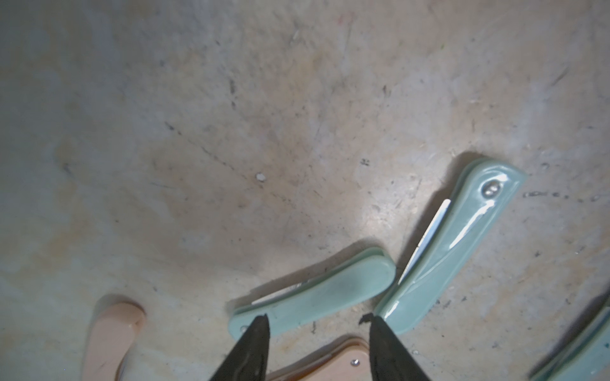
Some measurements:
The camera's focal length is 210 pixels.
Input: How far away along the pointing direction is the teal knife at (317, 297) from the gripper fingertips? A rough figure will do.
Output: 2 centimetres.
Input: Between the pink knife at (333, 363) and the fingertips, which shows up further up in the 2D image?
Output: The fingertips are further up in the 2D image.
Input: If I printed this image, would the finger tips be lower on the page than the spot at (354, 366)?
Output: No.
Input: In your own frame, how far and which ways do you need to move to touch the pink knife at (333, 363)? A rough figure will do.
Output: 1 centimetre to the right, 5 centimetres down, 1 centimetre forward.
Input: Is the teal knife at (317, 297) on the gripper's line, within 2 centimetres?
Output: Yes.
